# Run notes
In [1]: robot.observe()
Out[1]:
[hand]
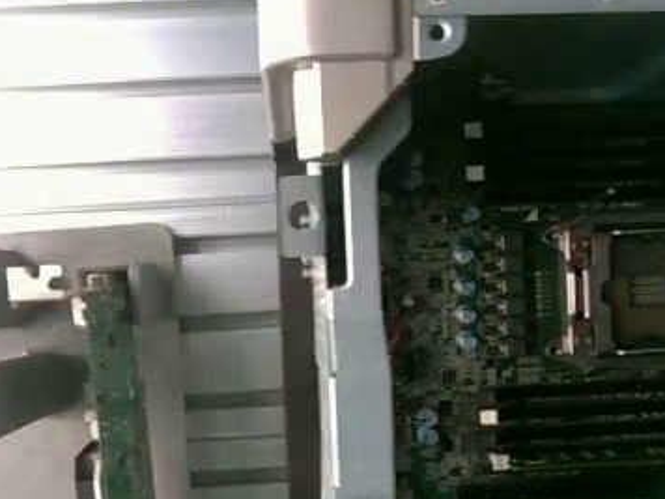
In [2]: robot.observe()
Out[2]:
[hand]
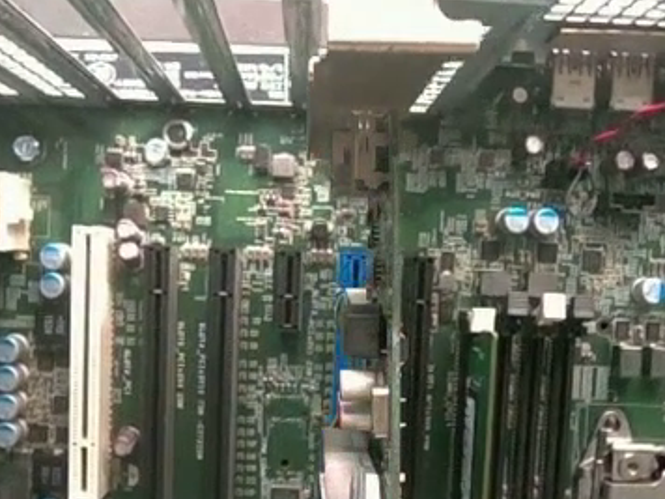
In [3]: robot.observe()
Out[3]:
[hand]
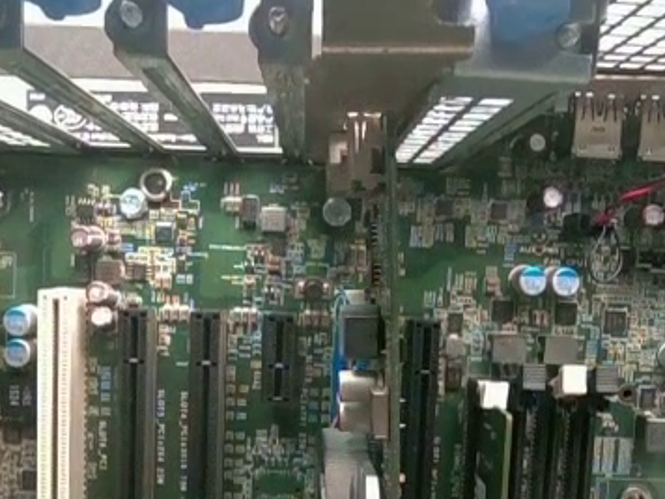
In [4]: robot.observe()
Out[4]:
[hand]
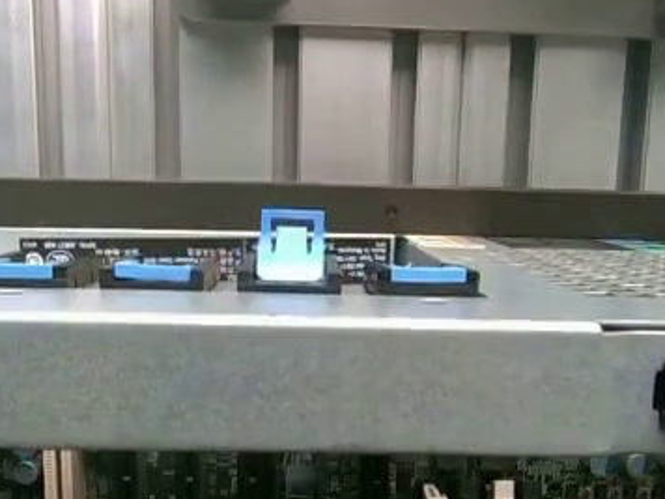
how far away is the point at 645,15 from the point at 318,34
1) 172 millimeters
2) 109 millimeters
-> 2)
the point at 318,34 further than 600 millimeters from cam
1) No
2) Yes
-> 1)
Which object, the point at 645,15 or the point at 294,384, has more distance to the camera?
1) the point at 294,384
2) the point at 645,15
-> 2)
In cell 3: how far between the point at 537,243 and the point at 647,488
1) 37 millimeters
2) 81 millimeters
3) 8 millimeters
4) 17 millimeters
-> 2)
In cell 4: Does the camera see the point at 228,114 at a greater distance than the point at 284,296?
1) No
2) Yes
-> 2)
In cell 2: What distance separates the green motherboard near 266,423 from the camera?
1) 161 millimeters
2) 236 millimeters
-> 2)
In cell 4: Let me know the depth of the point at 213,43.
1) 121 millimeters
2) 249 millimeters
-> 2)
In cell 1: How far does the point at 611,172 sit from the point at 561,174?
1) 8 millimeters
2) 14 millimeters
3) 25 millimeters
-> 3)
